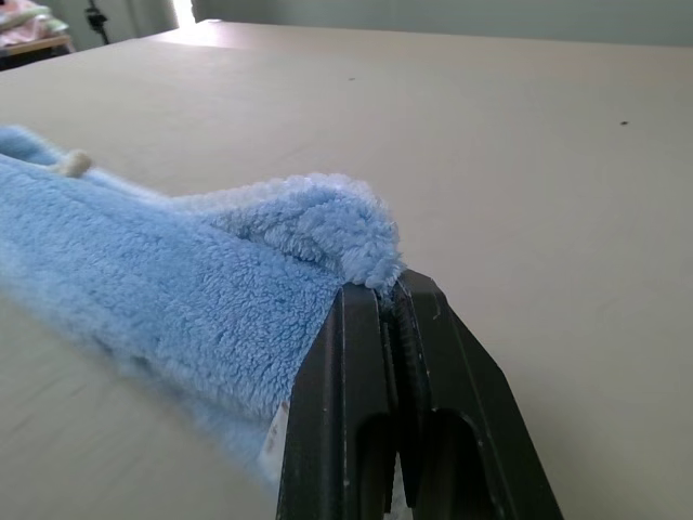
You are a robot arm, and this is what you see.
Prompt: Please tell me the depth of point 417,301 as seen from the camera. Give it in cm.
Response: Approximately 7.6 cm.

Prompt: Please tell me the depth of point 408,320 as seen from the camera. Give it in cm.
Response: Approximately 7.3 cm.

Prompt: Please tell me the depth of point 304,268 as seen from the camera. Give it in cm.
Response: Approximately 10.3 cm.

